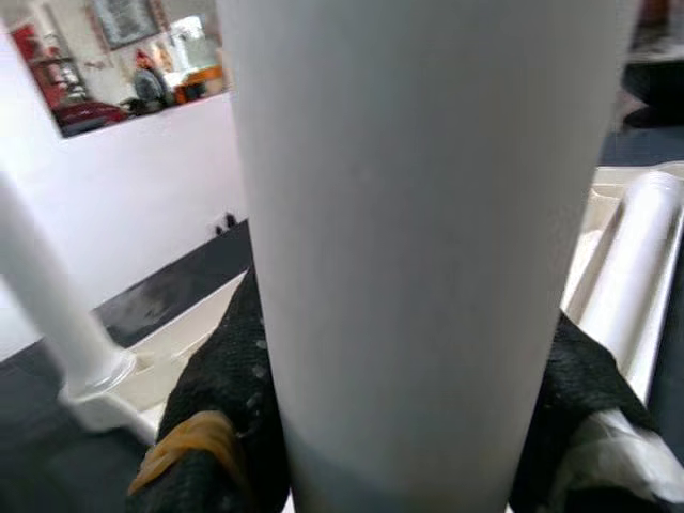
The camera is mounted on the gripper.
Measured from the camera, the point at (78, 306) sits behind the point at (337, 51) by 26.9 cm.
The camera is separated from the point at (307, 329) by 5.0 cm.
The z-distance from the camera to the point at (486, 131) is 4.2 cm.
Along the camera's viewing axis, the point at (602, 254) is 36.5 cm out.
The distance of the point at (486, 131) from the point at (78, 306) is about 33.9 cm.
